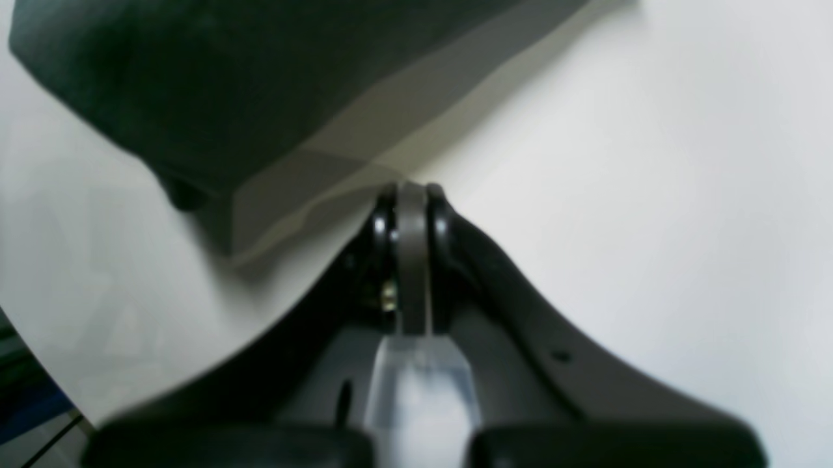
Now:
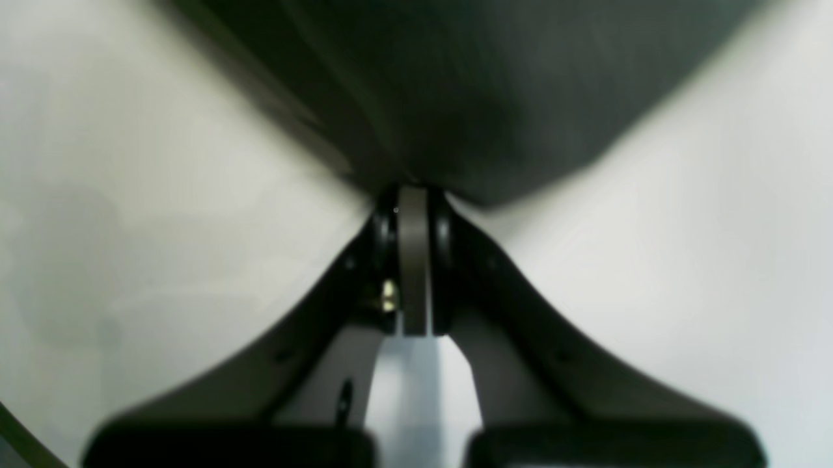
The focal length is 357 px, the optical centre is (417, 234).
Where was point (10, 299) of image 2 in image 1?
[112, 340]
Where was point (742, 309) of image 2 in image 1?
out of view
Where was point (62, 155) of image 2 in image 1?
[134, 219]
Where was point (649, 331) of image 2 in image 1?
[771, 327]
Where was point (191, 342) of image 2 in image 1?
hidden
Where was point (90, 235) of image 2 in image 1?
[158, 281]
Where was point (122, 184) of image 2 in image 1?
[174, 235]
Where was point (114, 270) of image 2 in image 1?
[177, 308]
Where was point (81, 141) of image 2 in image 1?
[144, 206]
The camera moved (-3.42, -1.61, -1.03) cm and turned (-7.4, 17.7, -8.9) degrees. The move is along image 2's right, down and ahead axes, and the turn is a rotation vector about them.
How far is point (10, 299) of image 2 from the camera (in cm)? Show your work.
In image 1: (112, 340)
Lens distortion: too large to triangulate
Depth ≈ 11.0 cm
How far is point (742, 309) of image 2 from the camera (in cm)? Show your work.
In image 1: out of view, so can't triangulate
Depth ≈ 16.9 cm
